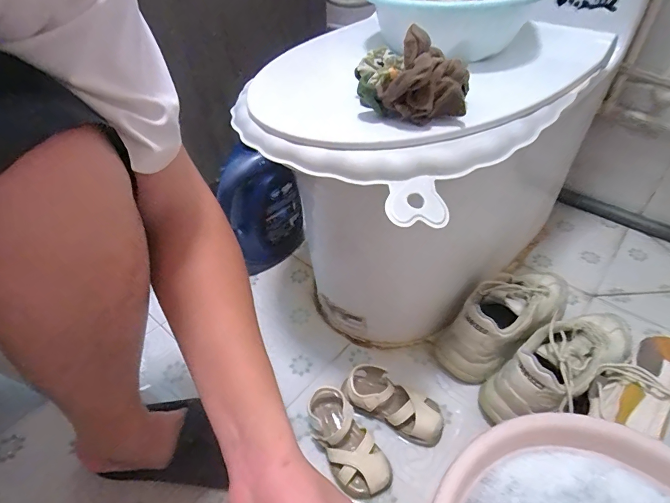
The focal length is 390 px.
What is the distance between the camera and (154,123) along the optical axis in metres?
0.27

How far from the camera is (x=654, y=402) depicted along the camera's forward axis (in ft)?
1.73

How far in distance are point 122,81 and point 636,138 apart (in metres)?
0.99

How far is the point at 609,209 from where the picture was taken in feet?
3.14

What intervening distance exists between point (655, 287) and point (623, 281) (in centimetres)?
5.7

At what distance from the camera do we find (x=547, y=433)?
44.1 cm

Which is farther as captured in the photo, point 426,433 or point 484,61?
point 426,433

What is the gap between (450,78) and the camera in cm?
35.8

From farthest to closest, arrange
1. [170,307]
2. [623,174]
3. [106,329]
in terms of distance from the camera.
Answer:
[623,174], [170,307], [106,329]

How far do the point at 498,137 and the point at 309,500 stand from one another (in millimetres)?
362

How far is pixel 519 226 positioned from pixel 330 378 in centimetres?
87.7

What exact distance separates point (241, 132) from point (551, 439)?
495 millimetres

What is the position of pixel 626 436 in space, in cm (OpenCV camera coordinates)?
(32.4, 20.6, 43.3)

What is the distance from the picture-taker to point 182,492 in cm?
52.7

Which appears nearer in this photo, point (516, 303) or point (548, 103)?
point (548, 103)

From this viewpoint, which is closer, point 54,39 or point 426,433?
point 54,39

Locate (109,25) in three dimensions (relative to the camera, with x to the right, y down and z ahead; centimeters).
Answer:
(-13.6, -13.6, 23.5)

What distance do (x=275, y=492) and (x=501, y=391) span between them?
15.76 inches

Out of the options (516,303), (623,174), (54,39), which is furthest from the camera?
(623,174)

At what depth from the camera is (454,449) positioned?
562mm

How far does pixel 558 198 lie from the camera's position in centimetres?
106.3

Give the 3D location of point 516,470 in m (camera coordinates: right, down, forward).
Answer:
(0.208, 0.251, 0.447)

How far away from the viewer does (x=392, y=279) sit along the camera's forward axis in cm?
61.8
